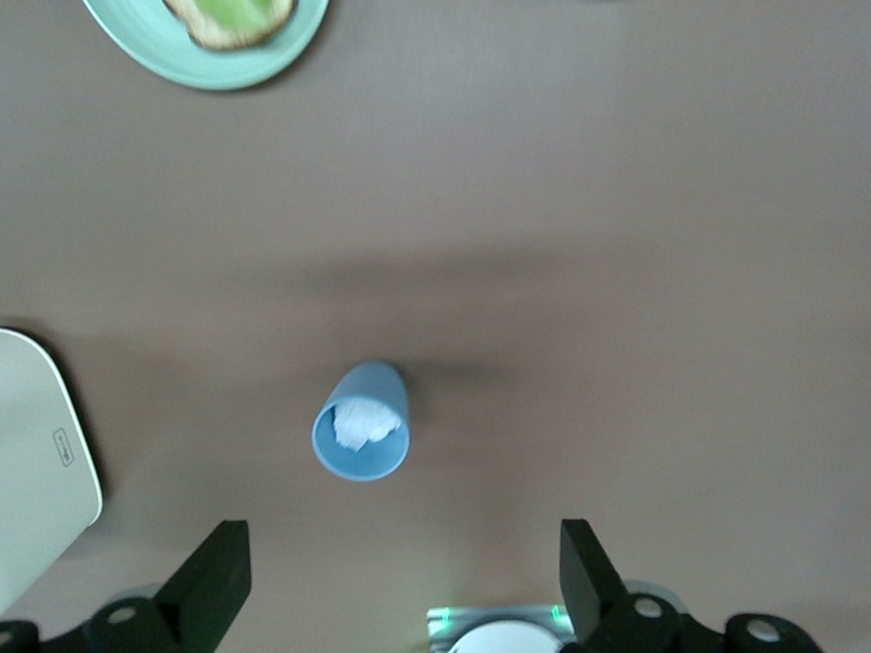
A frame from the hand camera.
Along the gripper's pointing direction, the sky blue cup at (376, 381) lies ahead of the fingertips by 11.9 in.
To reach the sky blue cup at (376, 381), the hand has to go left.
